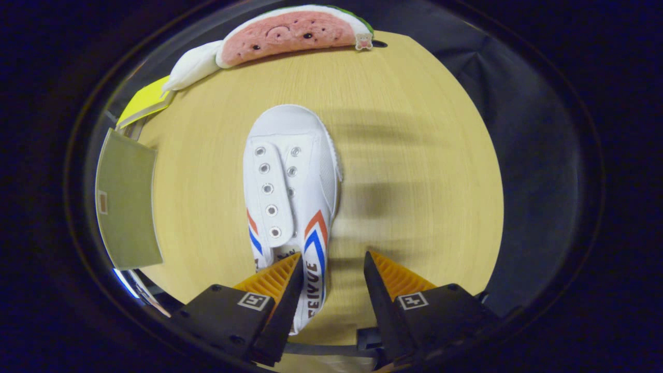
camera-to-wooden table near x=414, y=104 distance:
19.1cm
the spot at pixel x=423, y=252 z-depth:
15.3cm
nearest to cam (the spot at pixel x=340, y=278|the spot at pixel x=277, y=220):
the spot at pixel x=277, y=220
estimated depth of the spot at pixel x=328, y=82:
19.7cm
depth reading for the spot at pixel x=289, y=98:
19.2cm
viewer distance to the spot at pixel x=390, y=97:
19.3cm
the spot at pixel x=366, y=178 z distance from camera:
17.0cm
